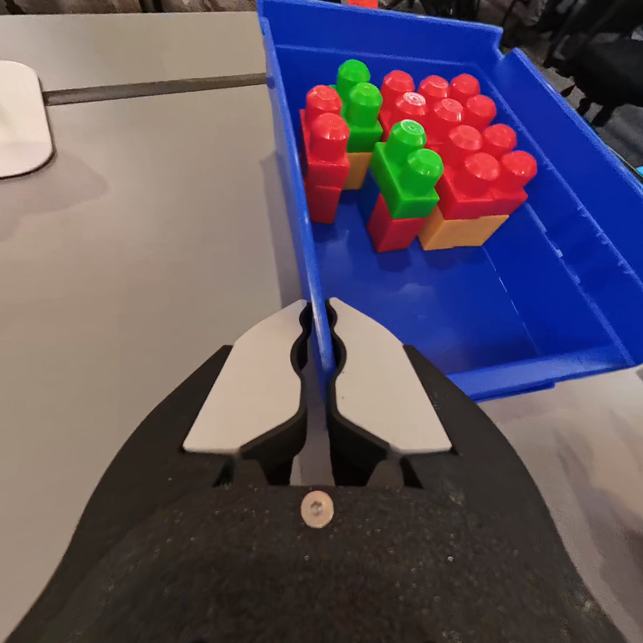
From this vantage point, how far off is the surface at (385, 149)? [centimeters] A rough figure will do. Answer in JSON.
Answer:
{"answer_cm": 20}
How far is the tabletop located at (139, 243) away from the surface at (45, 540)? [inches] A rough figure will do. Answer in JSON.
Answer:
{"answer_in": 8}
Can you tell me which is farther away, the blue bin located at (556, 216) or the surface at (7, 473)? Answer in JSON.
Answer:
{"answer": "blue bin located at (556, 216)"}
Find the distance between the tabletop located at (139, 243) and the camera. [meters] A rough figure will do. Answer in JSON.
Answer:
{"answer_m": 0.22}
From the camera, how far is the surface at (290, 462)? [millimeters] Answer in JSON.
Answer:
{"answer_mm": 167}
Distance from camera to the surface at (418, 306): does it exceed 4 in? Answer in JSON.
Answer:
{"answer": true}
